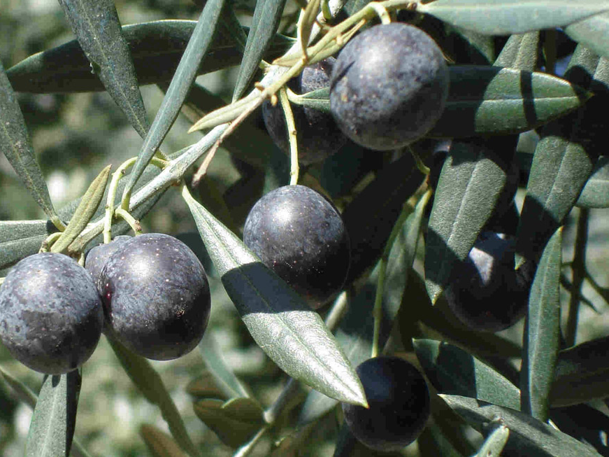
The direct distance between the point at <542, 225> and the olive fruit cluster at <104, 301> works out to 63 millimetres.
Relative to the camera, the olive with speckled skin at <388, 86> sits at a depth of 155 millimetres.
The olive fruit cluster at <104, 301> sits 175 millimetres from the camera.
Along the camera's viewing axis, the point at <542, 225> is 177 millimetres out.
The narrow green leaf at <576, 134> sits 178 millimetres from the camera.
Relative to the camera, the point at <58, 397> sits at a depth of 190 millimetres.
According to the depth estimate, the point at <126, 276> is 169 millimetres from the camera.
